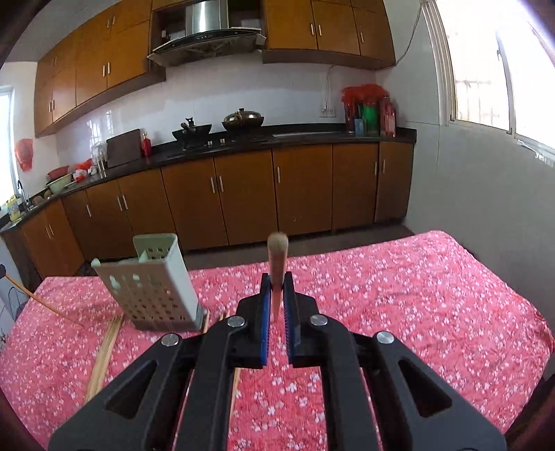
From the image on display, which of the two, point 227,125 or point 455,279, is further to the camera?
point 227,125

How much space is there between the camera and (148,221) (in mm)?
1392

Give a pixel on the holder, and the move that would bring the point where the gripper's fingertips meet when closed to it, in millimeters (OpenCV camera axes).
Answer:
(153, 288), offset (-162, 45, 107)

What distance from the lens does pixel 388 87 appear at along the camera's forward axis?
1.50 meters

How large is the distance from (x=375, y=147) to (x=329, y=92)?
75.9 centimetres

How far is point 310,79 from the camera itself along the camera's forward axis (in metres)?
1.60

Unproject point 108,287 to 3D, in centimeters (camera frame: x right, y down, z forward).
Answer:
(-24.4, 8.9, 22.8)

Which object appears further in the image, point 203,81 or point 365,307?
point 203,81

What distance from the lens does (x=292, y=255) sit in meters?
1.51

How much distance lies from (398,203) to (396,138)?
0.56 meters

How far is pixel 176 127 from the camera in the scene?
1.63 metres

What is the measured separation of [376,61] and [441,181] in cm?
114.5

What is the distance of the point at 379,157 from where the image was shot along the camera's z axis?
1420 mm

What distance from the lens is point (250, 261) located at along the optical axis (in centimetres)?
148.4

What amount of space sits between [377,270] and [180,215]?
1.37 metres

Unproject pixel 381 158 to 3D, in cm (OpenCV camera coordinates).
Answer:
(79.1, -50.8, 142.6)

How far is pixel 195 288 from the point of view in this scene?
1.217 ft

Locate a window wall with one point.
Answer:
(486, 104)

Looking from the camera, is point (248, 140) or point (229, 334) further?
point (248, 140)
